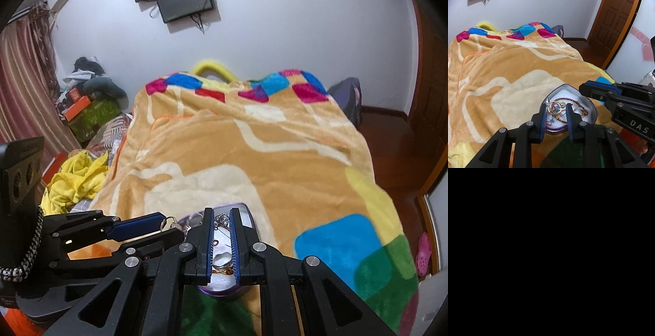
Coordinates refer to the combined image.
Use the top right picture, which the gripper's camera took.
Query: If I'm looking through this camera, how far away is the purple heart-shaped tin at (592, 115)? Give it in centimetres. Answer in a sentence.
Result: The purple heart-shaped tin at (592, 115) sits 14.5 cm from the camera.
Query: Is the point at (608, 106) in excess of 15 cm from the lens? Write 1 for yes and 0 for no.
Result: 0
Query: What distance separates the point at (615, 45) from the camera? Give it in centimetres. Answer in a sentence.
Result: The camera sees the point at (615, 45) at a depth of 83.7 cm.
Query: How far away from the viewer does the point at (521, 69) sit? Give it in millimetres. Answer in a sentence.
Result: From the viewpoint of this photo, the point at (521, 69) is 217 mm away.
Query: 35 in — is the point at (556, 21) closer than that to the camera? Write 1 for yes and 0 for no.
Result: 0
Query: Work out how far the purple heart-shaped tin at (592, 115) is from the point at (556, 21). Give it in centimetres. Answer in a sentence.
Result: In the real scene, the purple heart-shaped tin at (592, 115) and the point at (556, 21) are separated by 162.4 cm, point to point.
